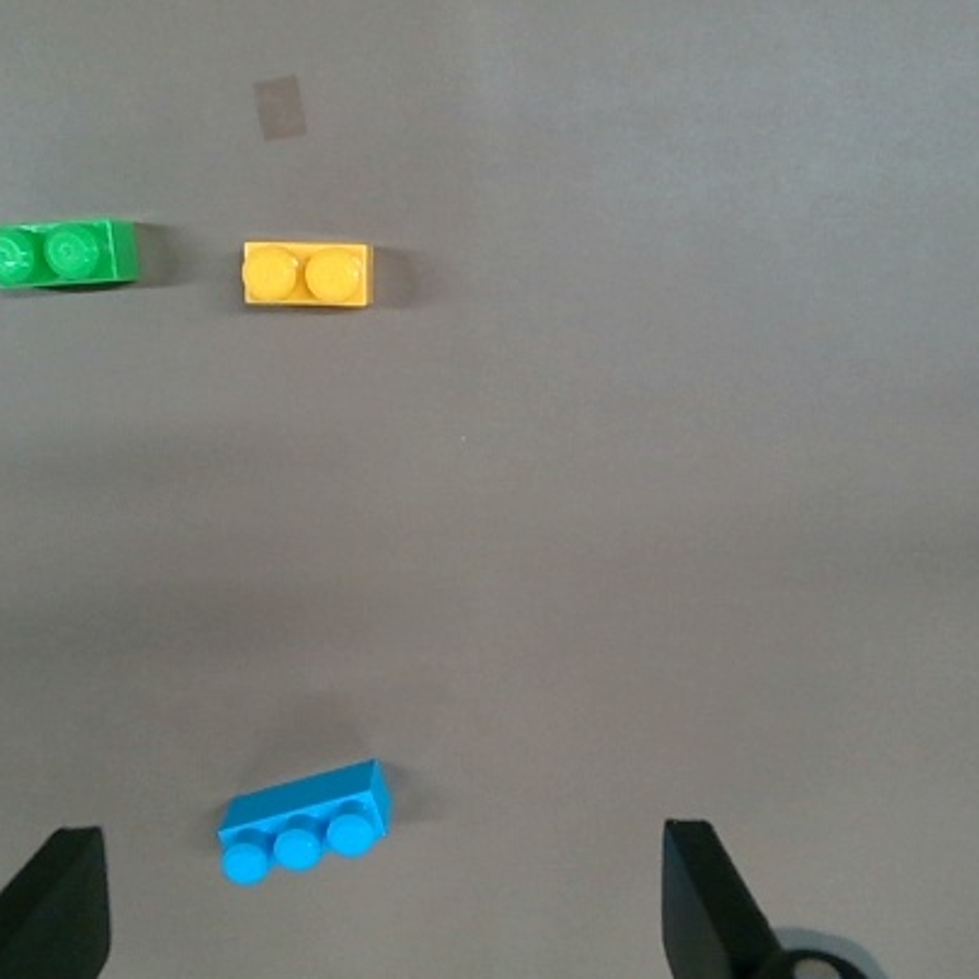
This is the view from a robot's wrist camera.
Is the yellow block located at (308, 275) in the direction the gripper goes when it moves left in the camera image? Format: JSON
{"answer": "yes"}
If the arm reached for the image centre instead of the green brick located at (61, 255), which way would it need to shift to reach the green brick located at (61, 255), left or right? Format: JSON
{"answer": "left"}
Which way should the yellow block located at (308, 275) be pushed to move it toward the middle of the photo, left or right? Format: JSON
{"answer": "right"}
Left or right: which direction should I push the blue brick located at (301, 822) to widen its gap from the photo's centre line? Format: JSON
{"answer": "left"}
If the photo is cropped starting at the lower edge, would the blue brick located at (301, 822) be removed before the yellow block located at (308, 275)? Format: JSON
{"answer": "yes"}
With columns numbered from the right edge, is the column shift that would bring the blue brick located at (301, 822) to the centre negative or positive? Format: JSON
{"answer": "negative"}
